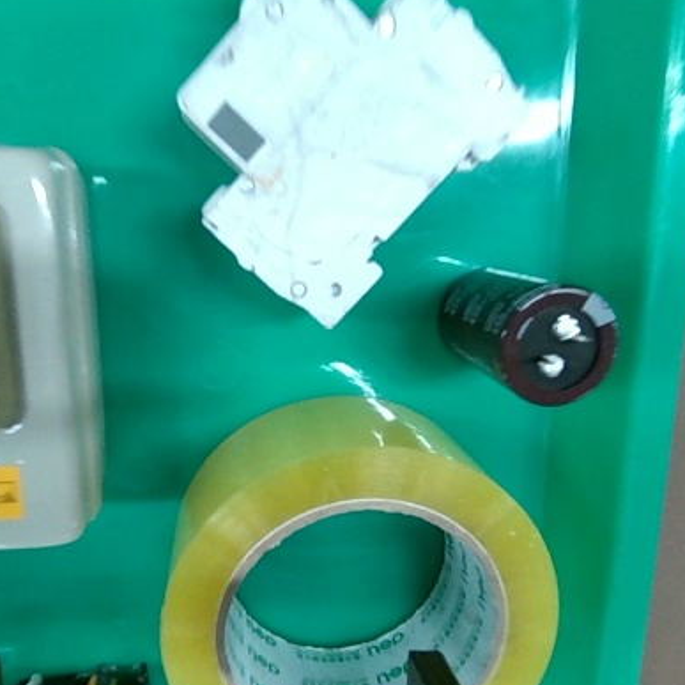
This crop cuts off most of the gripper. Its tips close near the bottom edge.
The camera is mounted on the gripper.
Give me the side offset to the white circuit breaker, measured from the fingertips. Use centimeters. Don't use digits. Right by three centimetres
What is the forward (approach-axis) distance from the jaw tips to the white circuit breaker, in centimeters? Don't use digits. One centimetre
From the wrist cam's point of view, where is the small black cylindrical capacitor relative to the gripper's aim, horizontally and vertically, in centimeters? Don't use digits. Right by eight centimetres / up by eight centimetres
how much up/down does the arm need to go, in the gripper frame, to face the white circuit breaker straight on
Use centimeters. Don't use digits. Up by thirteen centimetres
